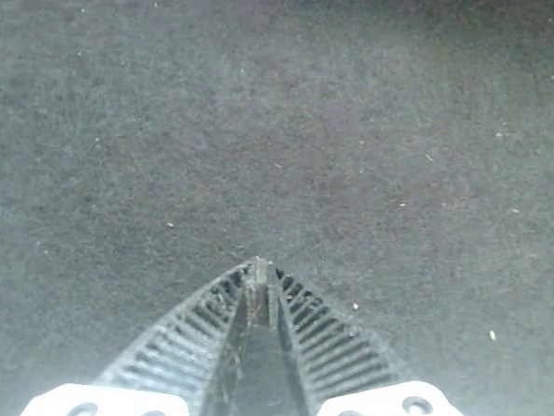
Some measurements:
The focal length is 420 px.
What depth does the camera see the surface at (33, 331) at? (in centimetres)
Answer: 17.2
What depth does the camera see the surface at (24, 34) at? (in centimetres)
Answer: 19.2
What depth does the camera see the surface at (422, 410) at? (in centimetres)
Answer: 7.7
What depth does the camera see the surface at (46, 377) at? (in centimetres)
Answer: 16.9
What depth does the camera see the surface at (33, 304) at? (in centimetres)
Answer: 17.4
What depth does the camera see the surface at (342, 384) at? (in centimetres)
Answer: 8.9
